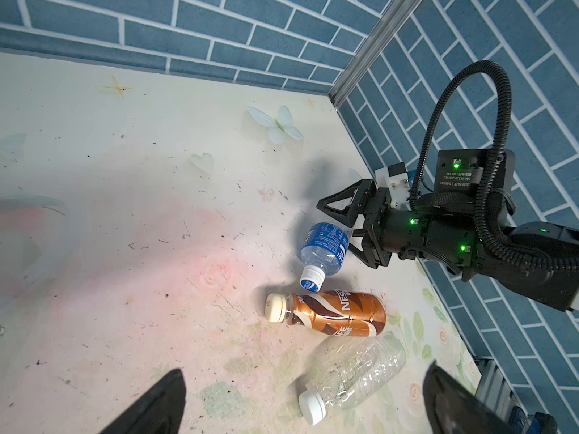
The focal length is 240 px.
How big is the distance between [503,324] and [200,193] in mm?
665

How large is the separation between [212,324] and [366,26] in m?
0.631

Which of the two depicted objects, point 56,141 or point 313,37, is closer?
point 56,141

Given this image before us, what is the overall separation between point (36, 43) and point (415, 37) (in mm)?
635

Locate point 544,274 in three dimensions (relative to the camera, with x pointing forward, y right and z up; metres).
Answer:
(0.187, 0.212, -0.044)

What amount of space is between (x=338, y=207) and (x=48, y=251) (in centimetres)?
32.2

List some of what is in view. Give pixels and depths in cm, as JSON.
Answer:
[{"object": "brown-labelled bottle", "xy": [337, 314], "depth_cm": 31.1}, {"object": "blue-labelled bottle", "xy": [324, 243], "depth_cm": 33.5}]

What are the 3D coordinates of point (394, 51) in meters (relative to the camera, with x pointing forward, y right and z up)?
(0.575, 0.243, 0.351)

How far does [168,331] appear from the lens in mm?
255

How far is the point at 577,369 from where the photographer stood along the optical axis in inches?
16.31

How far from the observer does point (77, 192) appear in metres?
0.276

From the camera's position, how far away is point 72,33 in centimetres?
34.4

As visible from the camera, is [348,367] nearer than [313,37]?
Yes

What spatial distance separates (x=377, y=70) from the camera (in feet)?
2.008

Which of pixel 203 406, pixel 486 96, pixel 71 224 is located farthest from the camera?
pixel 486 96

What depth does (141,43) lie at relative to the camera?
1.276 feet

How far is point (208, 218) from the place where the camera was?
0.334 metres

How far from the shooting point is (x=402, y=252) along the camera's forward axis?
0.950ft
